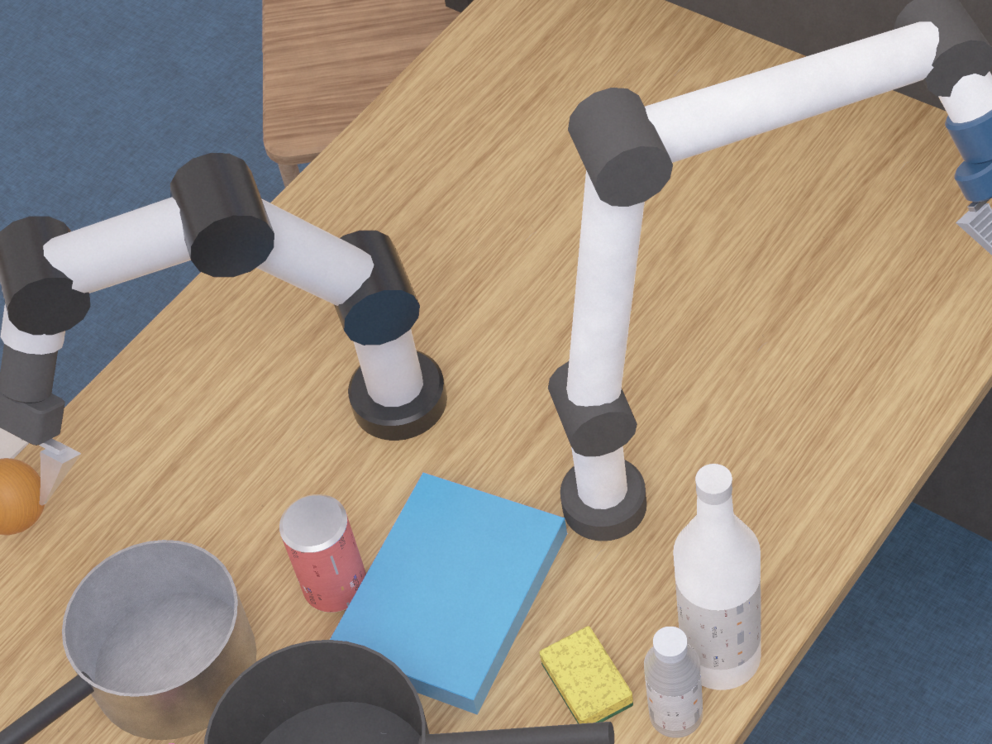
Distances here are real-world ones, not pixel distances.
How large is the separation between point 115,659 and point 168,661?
55 mm

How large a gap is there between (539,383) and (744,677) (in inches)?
16.44

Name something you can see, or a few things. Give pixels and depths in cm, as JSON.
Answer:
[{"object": "bottle", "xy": [673, 684], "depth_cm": 165.9}, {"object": "box", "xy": [453, 588], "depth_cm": 182.8}]

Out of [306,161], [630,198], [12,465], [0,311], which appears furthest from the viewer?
[0,311]

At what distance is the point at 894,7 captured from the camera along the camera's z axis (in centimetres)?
211.1

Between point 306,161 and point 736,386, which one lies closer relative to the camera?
point 736,386

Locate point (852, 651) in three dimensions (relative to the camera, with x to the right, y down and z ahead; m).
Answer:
(0.513, 0.402, 2.682)

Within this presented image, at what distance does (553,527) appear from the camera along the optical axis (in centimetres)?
185.7

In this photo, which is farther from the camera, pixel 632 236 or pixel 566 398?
pixel 566 398

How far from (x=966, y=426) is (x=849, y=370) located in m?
0.694

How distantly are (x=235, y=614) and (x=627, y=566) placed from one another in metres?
0.390

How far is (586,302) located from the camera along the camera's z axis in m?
1.623

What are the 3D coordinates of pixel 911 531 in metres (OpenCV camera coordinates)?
(0.622, 0.238, 2.792)

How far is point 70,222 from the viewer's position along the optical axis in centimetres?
338.3

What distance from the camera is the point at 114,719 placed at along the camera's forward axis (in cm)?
179.5

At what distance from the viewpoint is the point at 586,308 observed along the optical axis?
1628 mm

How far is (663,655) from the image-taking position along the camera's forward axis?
1.637 meters

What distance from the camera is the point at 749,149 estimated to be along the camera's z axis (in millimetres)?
2179
